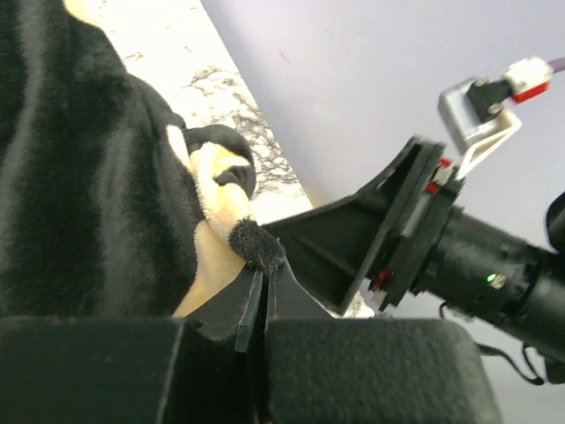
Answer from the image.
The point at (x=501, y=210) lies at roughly 47.4 cm from the camera.
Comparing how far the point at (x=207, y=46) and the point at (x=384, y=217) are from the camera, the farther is the point at (x=207, y=46).
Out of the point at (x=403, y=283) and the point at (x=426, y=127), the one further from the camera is the point at (x=426, y=127).
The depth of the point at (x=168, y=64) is 48.6 cm.
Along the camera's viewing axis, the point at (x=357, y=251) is 18.9 cm out.
